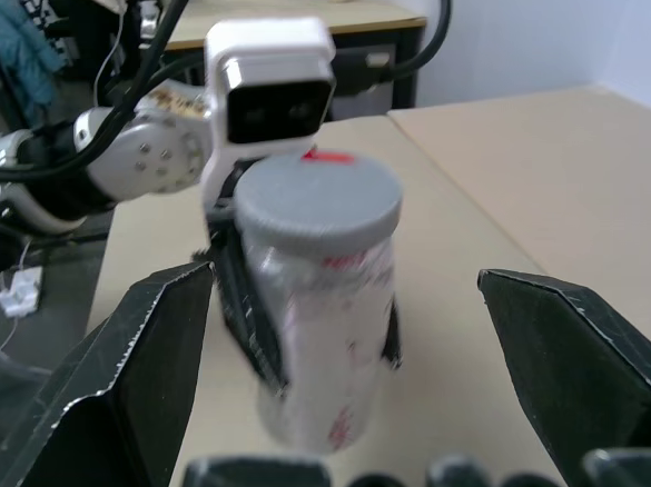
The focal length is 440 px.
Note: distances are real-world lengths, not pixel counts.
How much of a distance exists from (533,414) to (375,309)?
6.0cm

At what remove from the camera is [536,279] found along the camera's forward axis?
0.087 meters

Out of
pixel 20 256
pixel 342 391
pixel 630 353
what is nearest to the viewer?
pixel 630 353

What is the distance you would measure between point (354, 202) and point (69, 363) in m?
0.082

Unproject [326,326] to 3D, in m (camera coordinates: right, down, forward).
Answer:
(0.000, 0.025, 0.133)

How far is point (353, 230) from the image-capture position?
113 mm

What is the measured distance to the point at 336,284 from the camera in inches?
4.73

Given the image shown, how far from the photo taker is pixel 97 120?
0.778ft

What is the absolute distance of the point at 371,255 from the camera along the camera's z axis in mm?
126

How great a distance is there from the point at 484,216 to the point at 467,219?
21mm

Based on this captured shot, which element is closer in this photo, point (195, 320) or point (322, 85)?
point (195, 320)

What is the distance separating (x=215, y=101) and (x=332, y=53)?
0.158 feet

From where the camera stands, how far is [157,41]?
171mm

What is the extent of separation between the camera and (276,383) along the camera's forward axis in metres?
0.145

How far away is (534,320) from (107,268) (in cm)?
41.3

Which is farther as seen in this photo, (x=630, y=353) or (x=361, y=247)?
(x=361, y=247)

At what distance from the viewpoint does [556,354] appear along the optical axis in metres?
0.076

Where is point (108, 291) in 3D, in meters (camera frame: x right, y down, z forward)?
(-0.197, 0.044, 0.389)

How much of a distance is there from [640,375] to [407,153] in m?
0.560

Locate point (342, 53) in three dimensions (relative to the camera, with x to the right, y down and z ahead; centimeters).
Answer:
(0.7, -7.9, 18.2)

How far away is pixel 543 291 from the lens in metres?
0.080

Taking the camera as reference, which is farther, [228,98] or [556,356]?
[228,98]

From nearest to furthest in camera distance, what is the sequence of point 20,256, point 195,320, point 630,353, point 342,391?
point 630,353 → point 195,320 → point 342,391 → point 20,256
